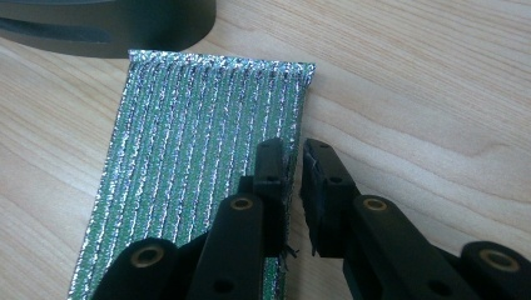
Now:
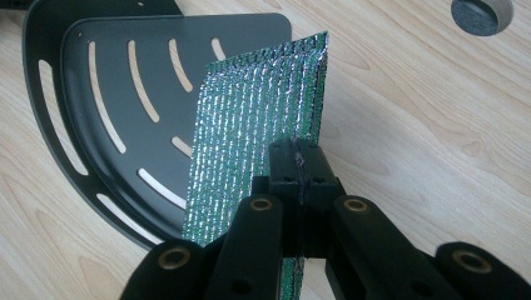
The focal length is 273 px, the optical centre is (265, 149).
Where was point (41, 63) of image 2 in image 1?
out of view
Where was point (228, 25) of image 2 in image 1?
out of view
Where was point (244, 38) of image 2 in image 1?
out of view
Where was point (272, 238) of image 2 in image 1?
on the gripper
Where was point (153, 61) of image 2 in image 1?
out of view
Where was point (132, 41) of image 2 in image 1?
out of view
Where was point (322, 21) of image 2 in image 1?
out of view
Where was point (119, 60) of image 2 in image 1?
out of view
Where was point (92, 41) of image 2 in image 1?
out of view
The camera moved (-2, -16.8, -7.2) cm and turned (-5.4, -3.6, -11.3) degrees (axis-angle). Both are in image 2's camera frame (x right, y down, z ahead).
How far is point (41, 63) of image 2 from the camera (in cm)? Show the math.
In image 1: out of view, so can't triangulate
Depth ≈ 24.2 cm
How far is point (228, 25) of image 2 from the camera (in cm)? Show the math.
In image 1: out of view, so can't triangulate
Depth ≈ 24.9 cm
